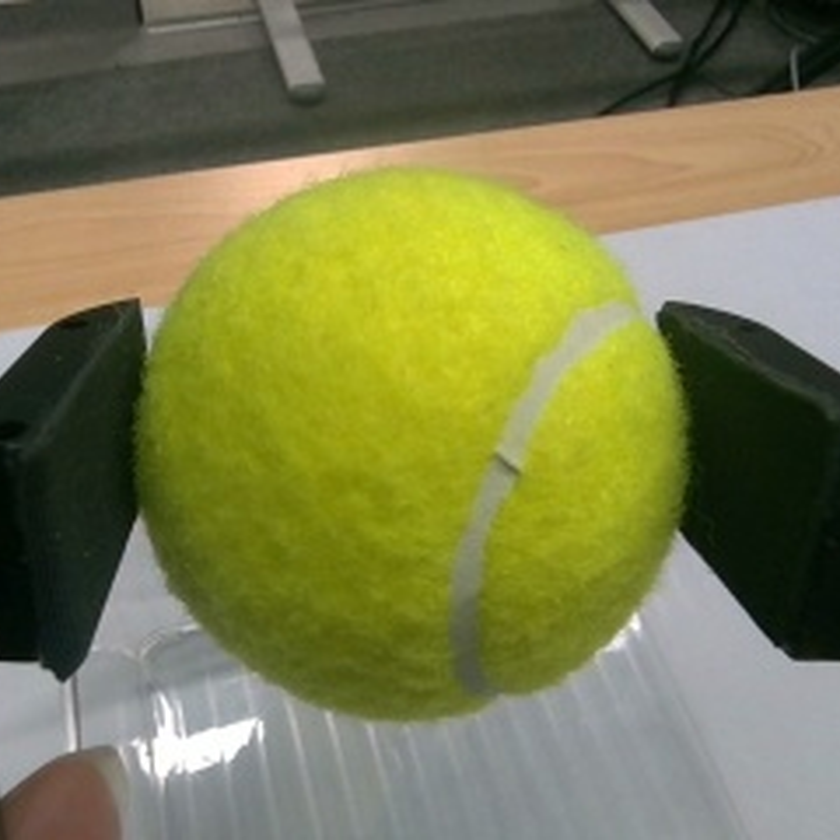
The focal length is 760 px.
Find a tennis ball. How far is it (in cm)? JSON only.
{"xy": [414, 411], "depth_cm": 7.7}
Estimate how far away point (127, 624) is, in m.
0.216
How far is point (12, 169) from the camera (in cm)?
127.5
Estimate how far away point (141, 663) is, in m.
0.209
